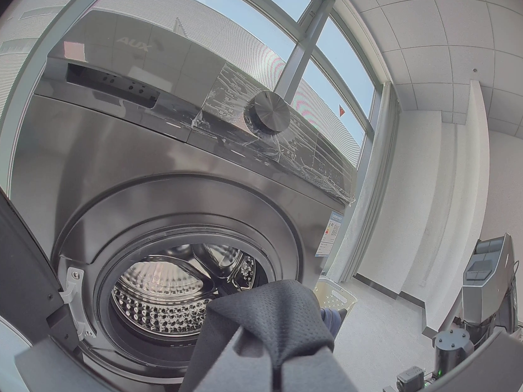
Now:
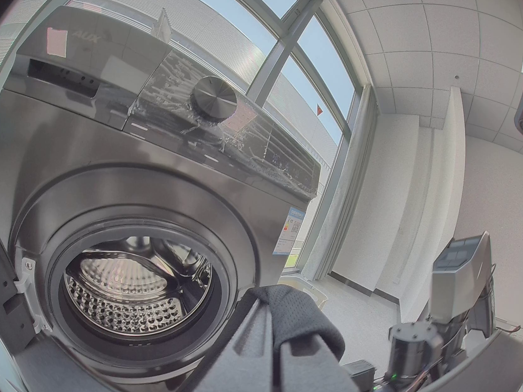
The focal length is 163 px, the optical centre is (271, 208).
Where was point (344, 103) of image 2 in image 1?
[365, 102]
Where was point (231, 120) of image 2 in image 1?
[285, 132]
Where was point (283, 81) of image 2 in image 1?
[303, 84]
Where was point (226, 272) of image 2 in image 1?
[274, 274]
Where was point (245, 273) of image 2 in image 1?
[288, 275]
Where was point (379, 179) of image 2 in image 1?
[404, 178]
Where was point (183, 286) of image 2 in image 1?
[219, 288]
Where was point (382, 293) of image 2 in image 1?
[407, 296]
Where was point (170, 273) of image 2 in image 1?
[207, 275]
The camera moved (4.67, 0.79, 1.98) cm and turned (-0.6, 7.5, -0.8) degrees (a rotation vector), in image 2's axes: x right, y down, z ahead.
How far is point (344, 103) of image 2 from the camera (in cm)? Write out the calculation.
In image 1: (365, 102)
Lens distortion: too large to triangulate
Depth ≈ 179.4 cm
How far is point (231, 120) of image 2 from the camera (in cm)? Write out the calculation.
In image 1: (285, 132)
Lens distortion: too large to triangulate
Depth ≈ 20.6 cm
